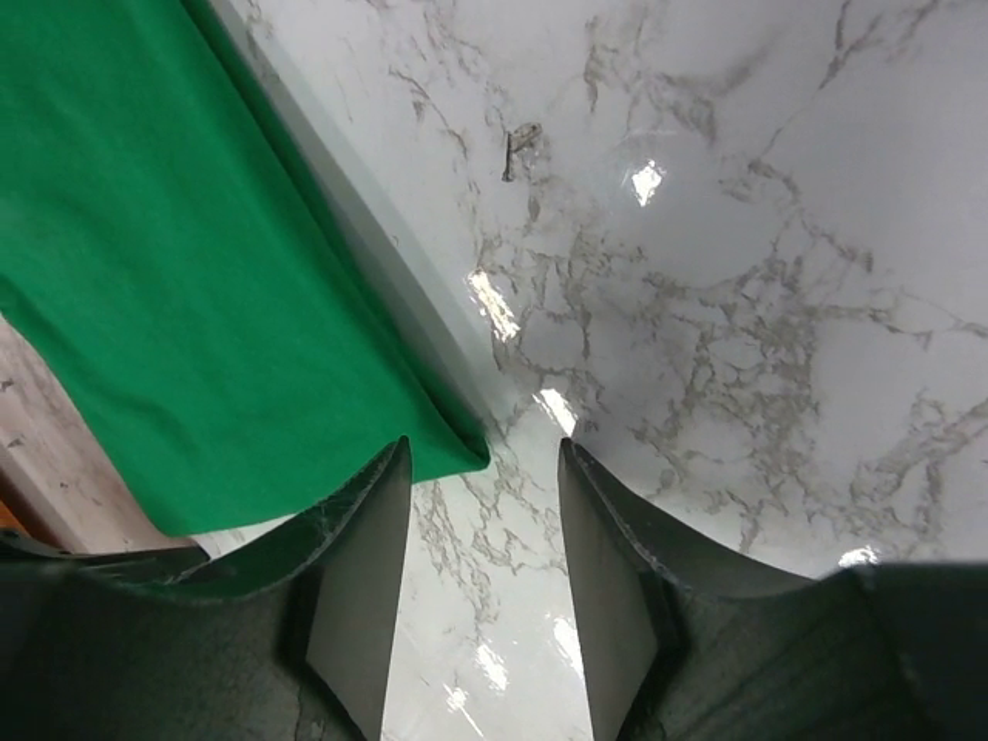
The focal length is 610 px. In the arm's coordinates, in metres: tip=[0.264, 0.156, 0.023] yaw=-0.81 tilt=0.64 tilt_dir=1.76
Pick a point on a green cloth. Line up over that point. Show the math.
Green cloth: pixel (179, 277)
Where the gripper would land: (510, 429)
Error right in the picture ≈ -0.107 m
Error up in the picture ≈ 0.026 m
Picture right, in the arm's axes = (cos(yaw), sin(yaw)) = (cos(-0.81), sin(-0.81)) = (0.689, -0.724)
Picture up, in the arm's axes = (-sin(yaw), cos(yaw)) = (0.724, 0.689)
Move = error right × picture right + error up × picture up = -0.107 × (0.689, -0.724) + 0.026 × (0.724, 0.689) = (-0.055, 0.095) m
Goal = tip + move = (0.264, 0.156) + (-0.055, 0.095) = (0.209, 0.251) m
Length of the move = √((-0.055)² + 0.095²) = 0.110 m
Lined up already (within 0.02 m)? 0.110 ≥ 0.02, so no
